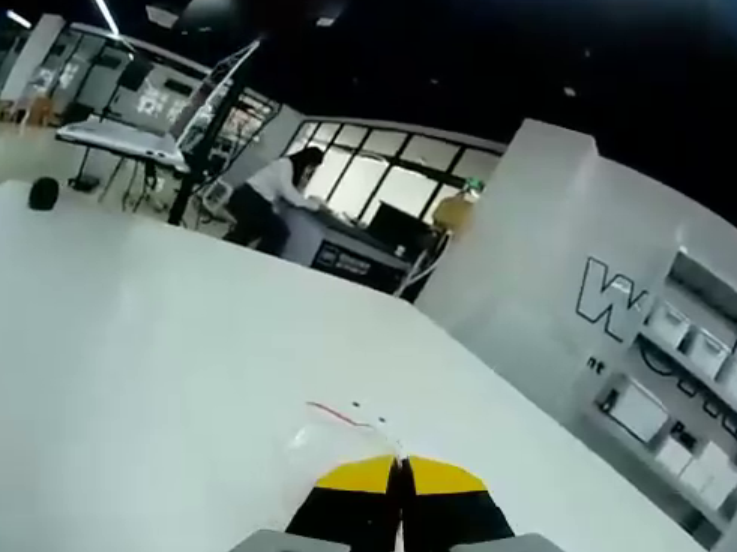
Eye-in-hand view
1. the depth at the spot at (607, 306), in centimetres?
It's about 194.3 cm away.
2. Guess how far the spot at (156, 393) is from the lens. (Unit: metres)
Approximately 0.201 m.
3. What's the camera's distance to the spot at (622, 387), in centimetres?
It's roughly 147.8 cm from the lens.
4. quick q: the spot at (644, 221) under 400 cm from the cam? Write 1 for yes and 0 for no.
1
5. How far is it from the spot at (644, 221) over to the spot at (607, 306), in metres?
It's about 0.823 m.
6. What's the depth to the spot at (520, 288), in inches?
Approximately 92.7 in.
